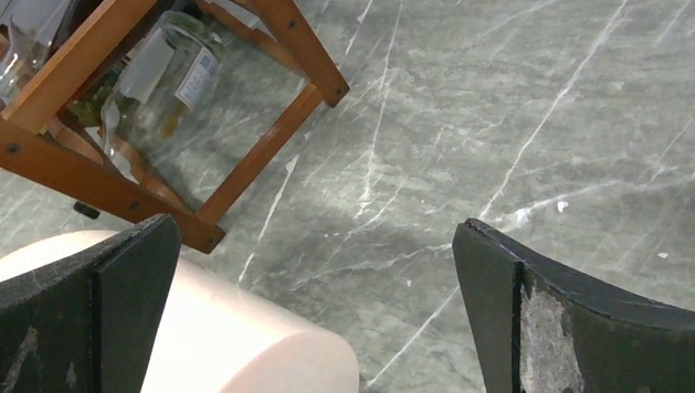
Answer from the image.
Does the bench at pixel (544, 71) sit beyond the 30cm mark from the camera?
yes
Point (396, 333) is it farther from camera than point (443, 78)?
no
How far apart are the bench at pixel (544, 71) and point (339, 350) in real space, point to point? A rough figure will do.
32cm
